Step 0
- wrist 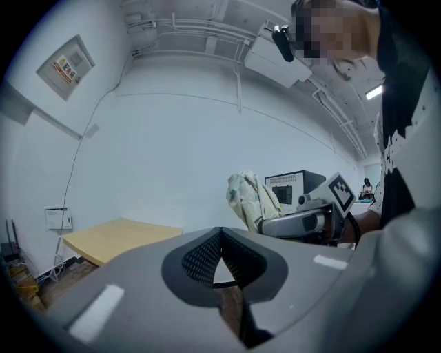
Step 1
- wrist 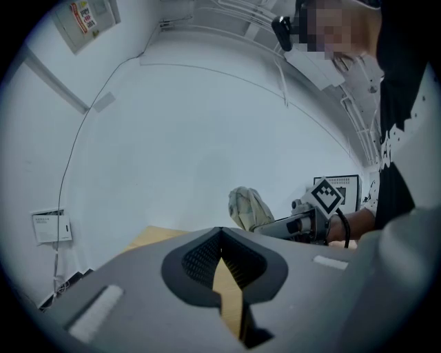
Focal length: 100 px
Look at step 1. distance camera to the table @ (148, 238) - 16.7 inches
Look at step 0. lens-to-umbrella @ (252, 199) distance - 6.5 inches
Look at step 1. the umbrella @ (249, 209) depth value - 8.3 inches
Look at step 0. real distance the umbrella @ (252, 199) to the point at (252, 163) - 36.9 inches
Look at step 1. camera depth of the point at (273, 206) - 29.6 inches
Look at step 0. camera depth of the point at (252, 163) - 41.1 inches
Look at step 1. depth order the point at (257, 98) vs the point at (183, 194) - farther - the point at (257, 98)
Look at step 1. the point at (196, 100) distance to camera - 27.2 inches
